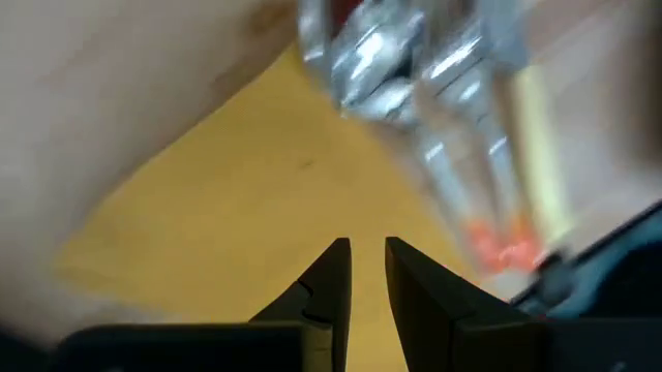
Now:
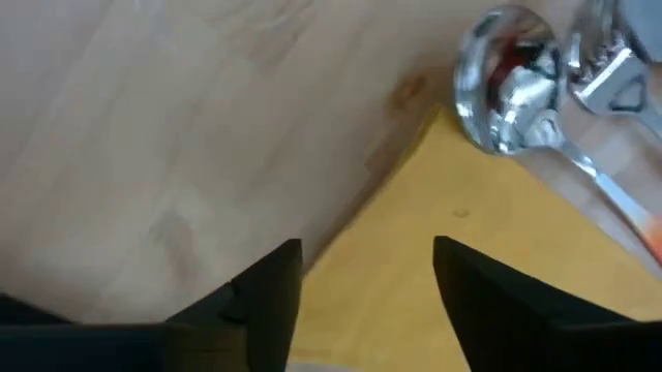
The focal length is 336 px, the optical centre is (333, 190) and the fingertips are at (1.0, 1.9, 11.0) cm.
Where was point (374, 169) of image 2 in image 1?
[221, 93]
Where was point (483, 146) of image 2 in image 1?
[327, 91]
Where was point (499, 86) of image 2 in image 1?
[342, 26]
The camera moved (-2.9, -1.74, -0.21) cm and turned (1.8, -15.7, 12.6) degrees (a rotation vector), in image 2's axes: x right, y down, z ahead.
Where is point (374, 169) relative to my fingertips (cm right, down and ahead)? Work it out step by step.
Match in image 1: (221, 93)
Lens distortion: small
Corrected for the turn = (221, 93) rotated by (-1.8, 15.7, -12.6) degrees = (301, 125)
Parallax in x = 301 − 374 = -73 px
Pixels from centre = 301 − 333 = -32 px
Depth = (focal length × move right − pixels from centre × move ahead) / parallax = (336 × (-2.9) − (-32) × (-0.21)) / (-73) = (-974.4 − 6.72) / (-73) = -981.12 / (-73) = 13.4 cm
Right of the camera = (x − centre x) × depth / focal length = (374 − 333) × 13.4 / 336 = 1.6 cm
Down from the camera = (y − centre y) × depth / focal length = (169 − 190) × 13.4 / 336 = -0.8 cm
Offset = (right, down, depth) − fingertips = (1.6, -0.8, 13.4) − (1.0, 1.9, 11.0) = (0.6, -2.7, 2.4) cm
Would the fingertips close on that exact spot? no
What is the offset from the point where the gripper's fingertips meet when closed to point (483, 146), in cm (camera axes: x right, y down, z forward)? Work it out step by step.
Match in image 1: (327, 91)
Lens distortion: small
Corrected for the turn = (327, 91) rotated by (-1.8, 15.7, -12.6) degrees = (399, 94)
Parallax in x = 399 − 483 = -84 px
Pixels from centre = 399 − 333 = 66 px
Depth = (focal length × move right − pixels from centre × move ahead) / parallax = (336 × (-2.9) − 66 × (-0.21)) / (-84) = (-974.4 − (-13.86)) / (-84) = -960.54 / (-84) = 11.4 cm
Right of the camera = (x − centre x) × depth / focal length = (483 − 333) × 11.4 / 336 = 5.1 cm
Down from the camera = (y − centre y) × depth / focal length = (146 − 190) × 11.4 / 336 = -1.5 cm
Offset = (right, down, depth) − fingertips = (5.1, -1.5, 11.4) − (1.0, 1.9, 11.0) = (4.1, -3.4, 0.4) cm
Would the fingertips close on that exact spot? no
